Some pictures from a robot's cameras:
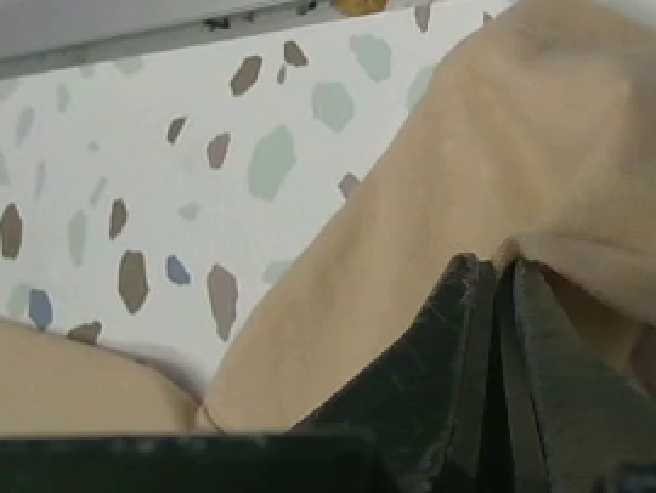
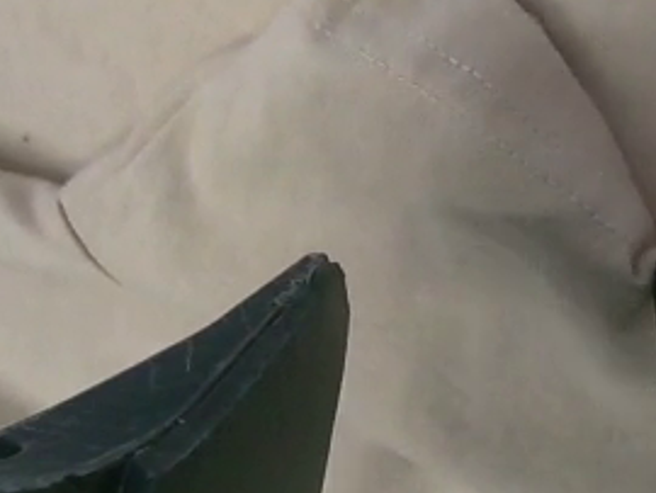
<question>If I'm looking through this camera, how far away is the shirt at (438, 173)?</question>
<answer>approximately 164 millimetres</answer>
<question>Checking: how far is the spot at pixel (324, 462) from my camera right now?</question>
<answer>approximately 142 millimetres</answer>
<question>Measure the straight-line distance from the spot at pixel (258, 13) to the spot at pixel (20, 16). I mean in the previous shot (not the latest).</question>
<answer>approximately 128 millimetres</answer>
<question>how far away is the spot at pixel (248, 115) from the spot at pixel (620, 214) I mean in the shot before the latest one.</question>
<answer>approximately 142 millimetres</answer>
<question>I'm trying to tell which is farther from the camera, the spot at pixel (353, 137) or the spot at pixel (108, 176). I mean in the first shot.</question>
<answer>the spot at pixel (108, 176)</answer>
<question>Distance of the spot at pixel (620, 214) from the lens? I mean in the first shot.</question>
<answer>approximately 151 millimetres</answer>
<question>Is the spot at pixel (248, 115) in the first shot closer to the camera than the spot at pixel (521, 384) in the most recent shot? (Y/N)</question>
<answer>N</answer>
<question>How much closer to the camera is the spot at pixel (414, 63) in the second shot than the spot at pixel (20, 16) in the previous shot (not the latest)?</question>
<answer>230 millimetres</answer>
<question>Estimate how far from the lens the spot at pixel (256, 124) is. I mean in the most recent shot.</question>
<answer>approximately 184 millimetres</answer>
